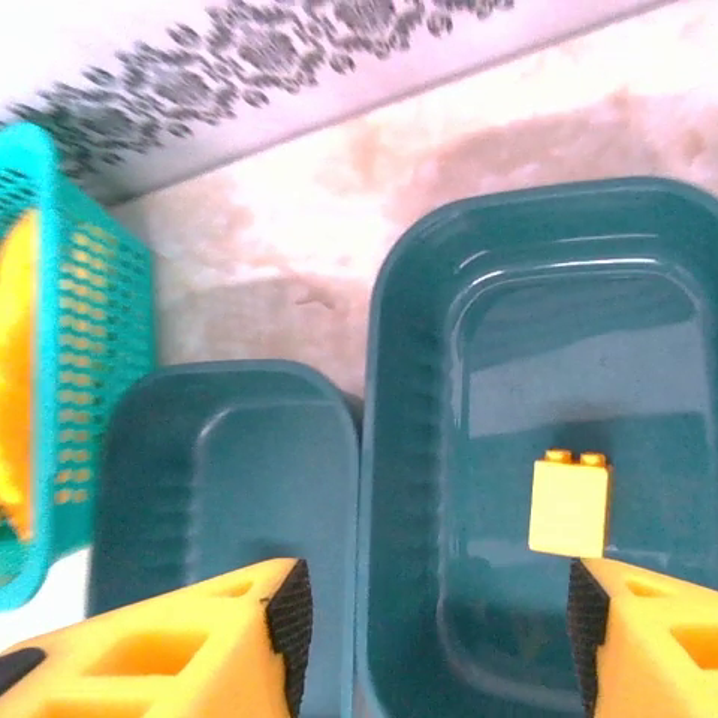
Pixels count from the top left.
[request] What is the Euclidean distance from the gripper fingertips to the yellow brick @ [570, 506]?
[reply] approx 177 millimetres
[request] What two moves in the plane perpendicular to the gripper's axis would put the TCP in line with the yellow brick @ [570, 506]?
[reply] right: 59 millimetres, then down: 96 millimetres
